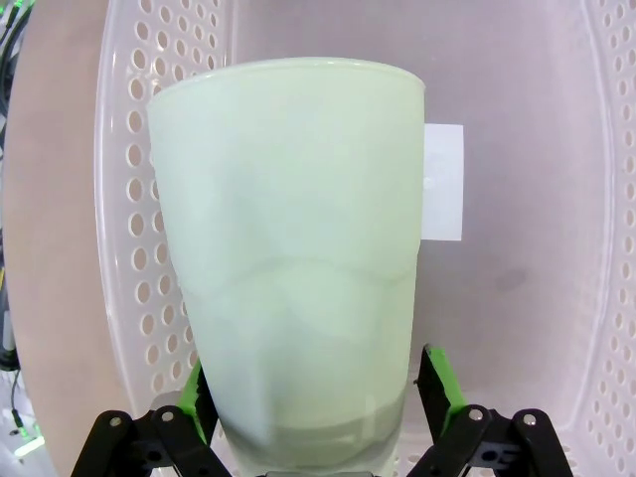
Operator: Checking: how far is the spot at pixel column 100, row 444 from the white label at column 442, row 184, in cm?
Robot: It comes to 15.8 cm.
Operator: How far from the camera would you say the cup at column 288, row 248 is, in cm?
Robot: Somewhere near 7.1 cm.
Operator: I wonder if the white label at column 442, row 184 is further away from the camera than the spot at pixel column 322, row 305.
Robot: yes
